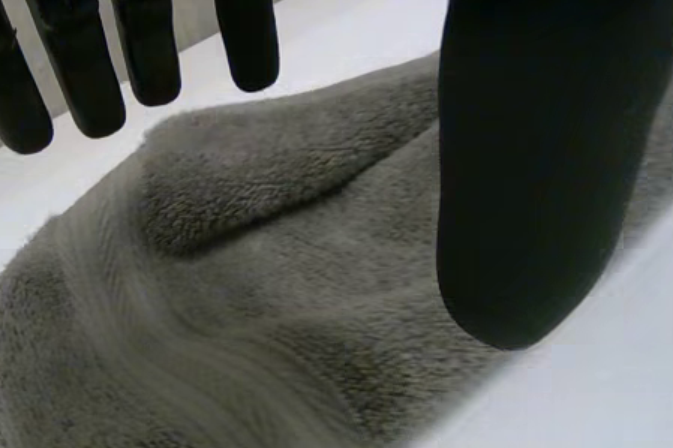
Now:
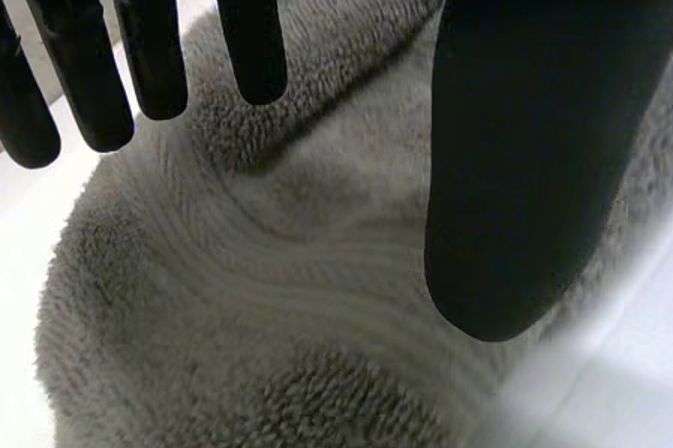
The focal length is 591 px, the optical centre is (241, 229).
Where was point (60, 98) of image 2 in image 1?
hidden
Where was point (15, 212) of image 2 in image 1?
out of view
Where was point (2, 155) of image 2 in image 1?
out of view
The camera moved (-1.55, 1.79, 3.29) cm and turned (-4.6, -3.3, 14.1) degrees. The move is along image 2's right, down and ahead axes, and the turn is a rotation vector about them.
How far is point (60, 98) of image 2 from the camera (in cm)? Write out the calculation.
In image 1: hidden, so can't triangulate
Depth ≈ 57.8 cm
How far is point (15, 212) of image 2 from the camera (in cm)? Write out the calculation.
In image 1: out of view, so can't triangulate
Depth ≈ 44.3 cm
